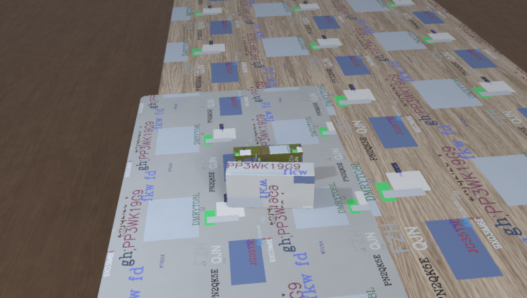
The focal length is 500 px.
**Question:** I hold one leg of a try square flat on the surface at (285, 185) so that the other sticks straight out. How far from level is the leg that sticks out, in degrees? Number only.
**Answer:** 0

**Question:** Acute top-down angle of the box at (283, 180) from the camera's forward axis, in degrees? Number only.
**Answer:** 87

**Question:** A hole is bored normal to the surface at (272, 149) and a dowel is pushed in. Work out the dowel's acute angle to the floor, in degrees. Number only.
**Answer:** 89

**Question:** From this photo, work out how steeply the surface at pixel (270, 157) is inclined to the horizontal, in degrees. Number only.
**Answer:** 90

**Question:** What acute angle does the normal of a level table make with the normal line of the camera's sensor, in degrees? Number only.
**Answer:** 56

